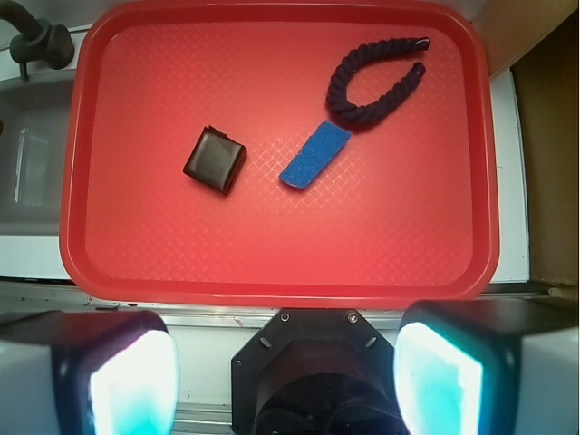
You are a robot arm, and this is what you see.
**Question:** Under 60 centimeters from the camera, the sponge? Answer yes or no.
**Answer:** Yes

**Question:** At which pixel can you see the black block, and how far away, in centimetres?
**Answer:** (x=215, y=162), 23.9 centimeters

**Question:** Need depth of point (x=63, y=120) from the camera.
**Answer:** ~27.0 centimeters

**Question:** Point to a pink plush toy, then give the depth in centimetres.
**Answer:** Can't see any pink plush toy

**Question:** What distance is the red tray near (x=273, y=263) from the camera at?
**Answer:** ~25.1 centimeters

